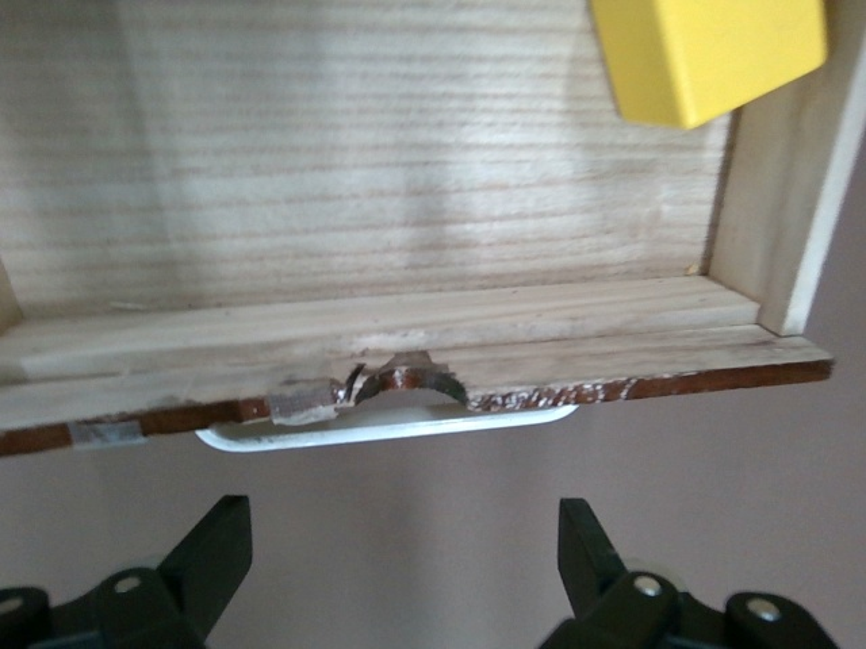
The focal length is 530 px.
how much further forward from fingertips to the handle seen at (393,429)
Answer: Approximately 5.8 cm.
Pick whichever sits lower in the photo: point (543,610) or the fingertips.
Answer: Point (543,610).
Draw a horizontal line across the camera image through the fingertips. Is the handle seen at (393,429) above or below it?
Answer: Above.
